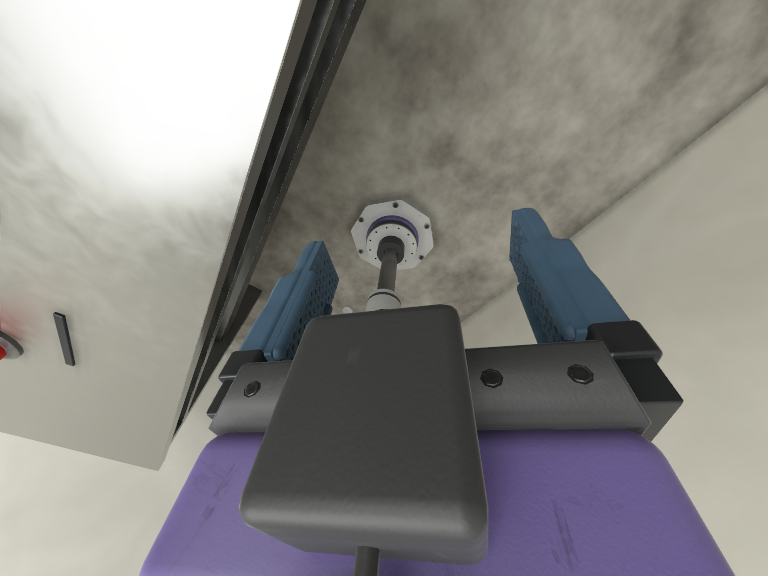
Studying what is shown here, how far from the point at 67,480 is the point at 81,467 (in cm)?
5.9

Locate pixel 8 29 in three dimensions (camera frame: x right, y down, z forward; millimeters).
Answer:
(-301, -207, 235)

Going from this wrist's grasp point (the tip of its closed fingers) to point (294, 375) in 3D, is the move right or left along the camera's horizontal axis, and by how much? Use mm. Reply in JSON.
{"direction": "left", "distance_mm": 32}

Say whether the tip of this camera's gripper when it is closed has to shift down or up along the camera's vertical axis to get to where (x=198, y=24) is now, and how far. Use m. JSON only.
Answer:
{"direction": "up", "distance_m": 0.179}

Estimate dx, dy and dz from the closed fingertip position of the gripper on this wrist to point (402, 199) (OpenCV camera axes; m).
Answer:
(0.059, -0.343, 1.048)

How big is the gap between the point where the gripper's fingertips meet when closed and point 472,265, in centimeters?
134.5

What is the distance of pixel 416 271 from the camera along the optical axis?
148.6cm

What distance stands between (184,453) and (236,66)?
2049mm

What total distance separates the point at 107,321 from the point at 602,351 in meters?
0.657

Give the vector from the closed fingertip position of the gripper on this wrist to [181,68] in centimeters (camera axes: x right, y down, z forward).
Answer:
(-18.4, -16.0, 8.5)

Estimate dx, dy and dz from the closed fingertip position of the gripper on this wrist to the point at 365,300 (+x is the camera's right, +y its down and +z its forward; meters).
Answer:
(-0.121, 0.092, 1.498)

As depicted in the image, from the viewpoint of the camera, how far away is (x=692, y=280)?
0.827 metres

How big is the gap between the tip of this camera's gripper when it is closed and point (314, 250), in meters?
0.053

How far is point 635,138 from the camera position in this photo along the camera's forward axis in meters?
1.020

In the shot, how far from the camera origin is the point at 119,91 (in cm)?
25.7

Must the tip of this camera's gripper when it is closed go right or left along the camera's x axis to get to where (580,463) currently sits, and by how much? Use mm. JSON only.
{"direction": "right", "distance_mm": 16}

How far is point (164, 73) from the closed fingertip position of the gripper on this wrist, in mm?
271

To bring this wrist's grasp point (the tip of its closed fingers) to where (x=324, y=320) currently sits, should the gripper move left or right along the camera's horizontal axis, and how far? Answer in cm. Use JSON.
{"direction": "left", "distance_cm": 2.9}

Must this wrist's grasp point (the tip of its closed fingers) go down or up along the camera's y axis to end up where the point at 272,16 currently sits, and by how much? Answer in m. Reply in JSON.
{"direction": "up", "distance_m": 0.179}

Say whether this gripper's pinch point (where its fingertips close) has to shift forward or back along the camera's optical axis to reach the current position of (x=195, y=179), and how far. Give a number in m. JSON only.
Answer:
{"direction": "forward", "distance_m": 0.149}
